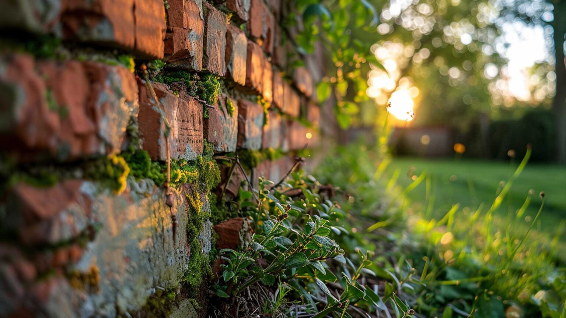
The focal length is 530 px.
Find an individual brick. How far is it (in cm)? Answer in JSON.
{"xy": [72, 107], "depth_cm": 33.8}
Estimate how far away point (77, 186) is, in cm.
34.9
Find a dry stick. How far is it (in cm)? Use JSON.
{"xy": [167, 146], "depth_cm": 43.2}
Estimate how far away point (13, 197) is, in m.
0.311
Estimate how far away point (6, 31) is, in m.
0.312
